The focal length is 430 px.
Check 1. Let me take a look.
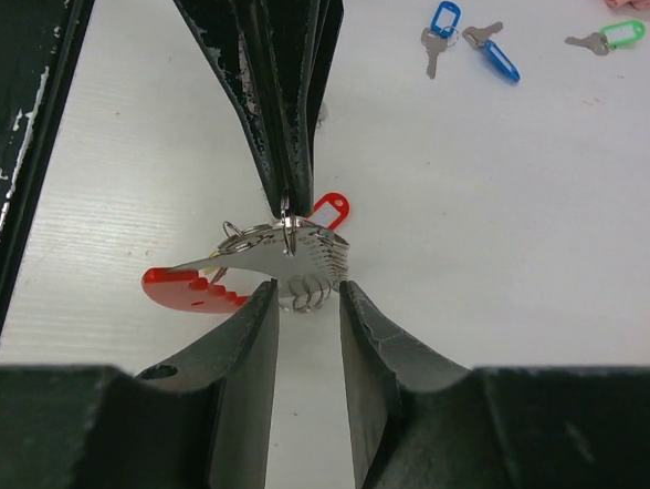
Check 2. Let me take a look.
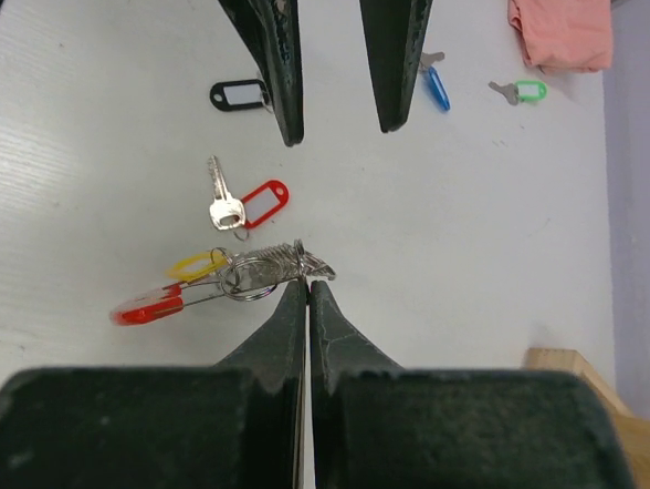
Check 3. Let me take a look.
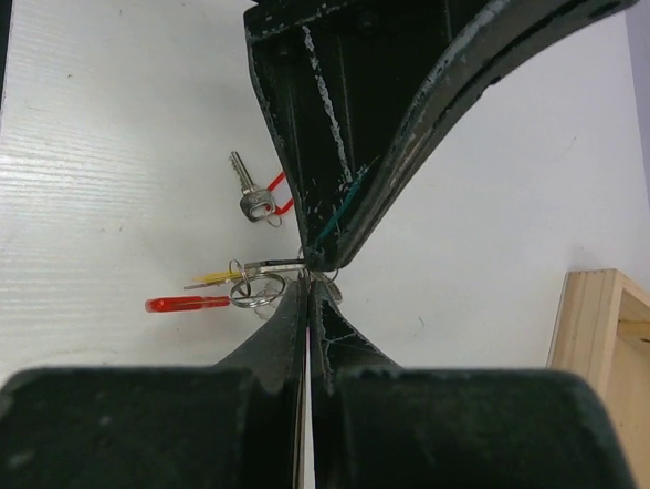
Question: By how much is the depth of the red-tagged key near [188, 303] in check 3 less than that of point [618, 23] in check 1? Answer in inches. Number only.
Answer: 7.1

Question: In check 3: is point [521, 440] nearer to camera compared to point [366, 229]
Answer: yep

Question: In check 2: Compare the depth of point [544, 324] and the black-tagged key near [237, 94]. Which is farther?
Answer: point [544, 324]

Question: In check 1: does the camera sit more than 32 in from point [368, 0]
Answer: nope

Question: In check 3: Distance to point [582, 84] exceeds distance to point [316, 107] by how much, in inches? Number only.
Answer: 15.6

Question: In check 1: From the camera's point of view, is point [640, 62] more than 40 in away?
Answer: nope

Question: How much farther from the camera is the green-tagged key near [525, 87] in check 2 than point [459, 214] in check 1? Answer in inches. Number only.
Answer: 7.3

